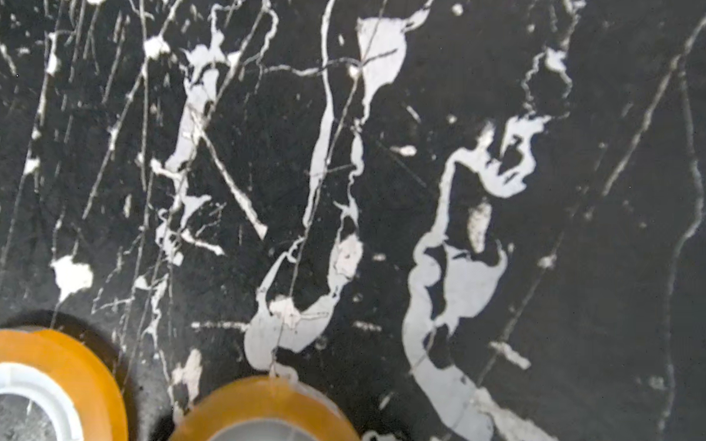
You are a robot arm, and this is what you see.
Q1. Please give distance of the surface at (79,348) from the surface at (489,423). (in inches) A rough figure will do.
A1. 4

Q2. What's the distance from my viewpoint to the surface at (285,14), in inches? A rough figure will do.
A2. 4

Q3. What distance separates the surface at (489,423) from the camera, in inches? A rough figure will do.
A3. 4

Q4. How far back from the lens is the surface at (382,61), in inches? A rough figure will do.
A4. 4

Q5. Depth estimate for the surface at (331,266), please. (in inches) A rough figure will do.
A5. 4

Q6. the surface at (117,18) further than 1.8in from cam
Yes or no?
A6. yes

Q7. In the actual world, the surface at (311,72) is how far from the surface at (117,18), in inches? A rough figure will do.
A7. 2

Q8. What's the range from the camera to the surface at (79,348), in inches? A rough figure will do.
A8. 3

